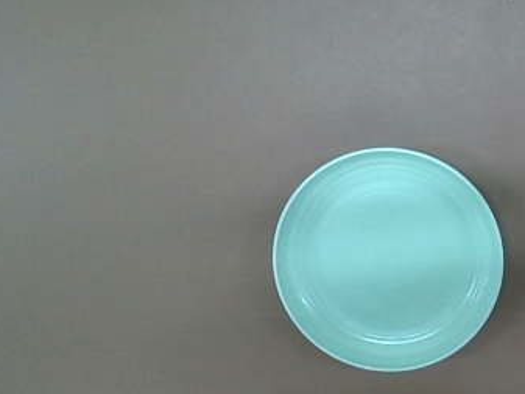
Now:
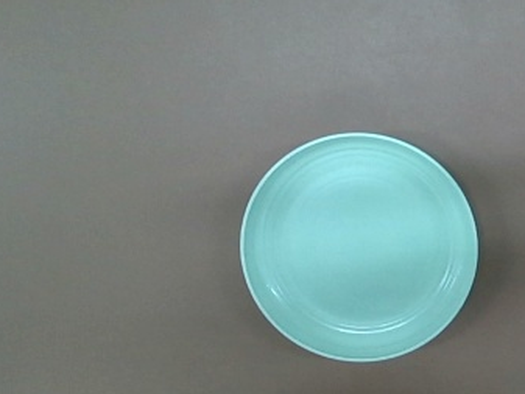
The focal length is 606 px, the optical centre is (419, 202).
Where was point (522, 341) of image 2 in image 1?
out of view
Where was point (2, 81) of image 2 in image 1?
[51, 100]
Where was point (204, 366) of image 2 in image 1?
[237, 374]
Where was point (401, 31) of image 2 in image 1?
[428, 49]
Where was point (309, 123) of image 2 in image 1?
[339, 139]
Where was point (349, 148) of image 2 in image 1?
[378, 163]
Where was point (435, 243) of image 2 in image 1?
[461, 256]
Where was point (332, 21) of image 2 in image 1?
[362, 40]
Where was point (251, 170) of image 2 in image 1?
[283, 184]
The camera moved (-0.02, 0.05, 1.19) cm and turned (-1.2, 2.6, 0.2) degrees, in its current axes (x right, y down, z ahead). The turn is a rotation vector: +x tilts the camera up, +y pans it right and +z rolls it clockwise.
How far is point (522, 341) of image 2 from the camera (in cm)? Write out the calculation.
In image 1: out of view, so can't triangulate
Depth by eye ≈ 54.6 cm
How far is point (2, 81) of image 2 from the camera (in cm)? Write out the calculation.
In image 1: (51, 100)
Lens distortion: too large to triangulate
Depth by eye ≈ 50.1 cm
